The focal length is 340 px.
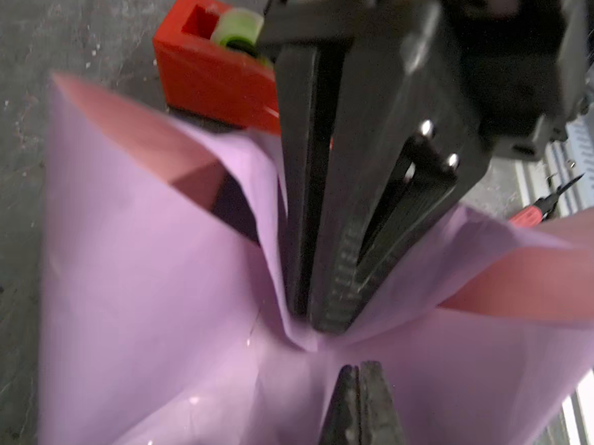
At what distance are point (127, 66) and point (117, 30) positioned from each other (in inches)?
1.61

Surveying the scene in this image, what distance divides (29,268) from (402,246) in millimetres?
238

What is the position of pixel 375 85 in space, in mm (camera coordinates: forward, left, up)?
(80, -19, 32)

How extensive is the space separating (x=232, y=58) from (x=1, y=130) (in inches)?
6.64

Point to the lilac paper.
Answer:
[149, 327]

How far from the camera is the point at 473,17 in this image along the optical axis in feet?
0.254

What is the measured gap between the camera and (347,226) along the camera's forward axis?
92mm

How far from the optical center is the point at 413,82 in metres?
0.075

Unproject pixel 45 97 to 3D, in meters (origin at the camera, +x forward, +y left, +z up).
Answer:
(0.293, 0.185, 0.091)

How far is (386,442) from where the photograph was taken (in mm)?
67

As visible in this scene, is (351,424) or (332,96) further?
(332,96)

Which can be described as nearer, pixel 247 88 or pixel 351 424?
pixel 351 424

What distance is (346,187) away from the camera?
3.53 inches

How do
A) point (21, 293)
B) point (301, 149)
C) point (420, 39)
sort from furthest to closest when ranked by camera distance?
point (21, 293) → point (301, 149) → point (420, 39)

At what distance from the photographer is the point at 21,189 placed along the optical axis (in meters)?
0.264

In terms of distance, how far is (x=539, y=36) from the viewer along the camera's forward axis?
71 millimetres

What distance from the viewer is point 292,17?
0.357 ft

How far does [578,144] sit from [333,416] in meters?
0.464
